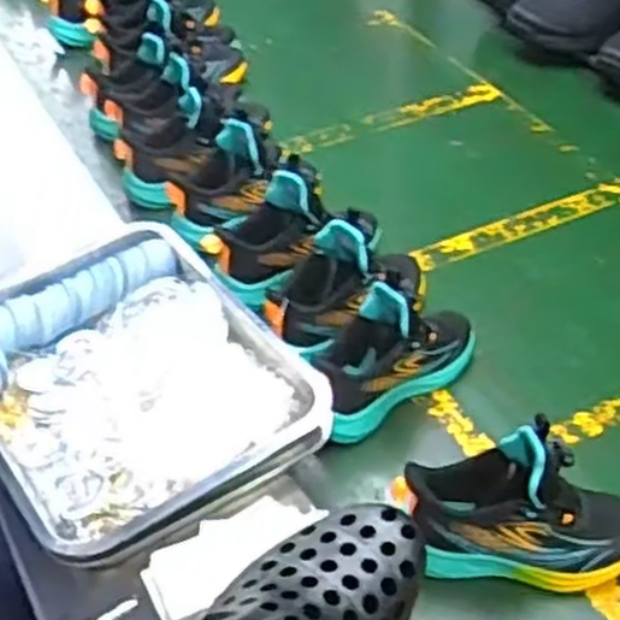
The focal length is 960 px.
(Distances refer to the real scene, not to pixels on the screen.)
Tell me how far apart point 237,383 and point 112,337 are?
135mm

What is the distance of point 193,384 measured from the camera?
86.4 cm

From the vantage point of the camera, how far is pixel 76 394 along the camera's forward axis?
879 mm

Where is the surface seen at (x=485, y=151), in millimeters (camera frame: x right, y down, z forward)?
(234, -211, 1275)

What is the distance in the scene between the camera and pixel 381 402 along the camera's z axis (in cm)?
90.0

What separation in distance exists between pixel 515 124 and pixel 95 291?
0.658 meters

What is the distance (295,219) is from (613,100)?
0.617 metres

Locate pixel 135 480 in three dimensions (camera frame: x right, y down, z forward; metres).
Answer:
(-0.145, 0.143, 0.803)

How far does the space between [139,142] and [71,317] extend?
1.090 ft

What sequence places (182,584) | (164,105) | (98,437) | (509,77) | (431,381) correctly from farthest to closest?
(509,77) → (164,105) → (431,381) → (98,437) → (182,584)

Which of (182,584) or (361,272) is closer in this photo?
(182,584)

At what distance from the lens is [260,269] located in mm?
1017

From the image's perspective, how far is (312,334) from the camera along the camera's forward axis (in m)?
0.944

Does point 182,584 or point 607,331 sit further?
point 607,331

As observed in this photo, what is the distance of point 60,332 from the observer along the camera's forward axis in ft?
3.060

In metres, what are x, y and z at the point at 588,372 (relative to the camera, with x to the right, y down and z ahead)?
(0.283, 0.063, 0.954)

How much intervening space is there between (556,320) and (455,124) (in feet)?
1.351

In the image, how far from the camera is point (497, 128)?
4.284 ft

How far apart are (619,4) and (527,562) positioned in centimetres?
93.3

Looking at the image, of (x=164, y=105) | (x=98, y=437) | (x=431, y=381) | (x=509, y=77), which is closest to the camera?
(x=98, y=437)

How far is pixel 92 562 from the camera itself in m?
0.725

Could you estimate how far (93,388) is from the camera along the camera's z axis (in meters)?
0.881
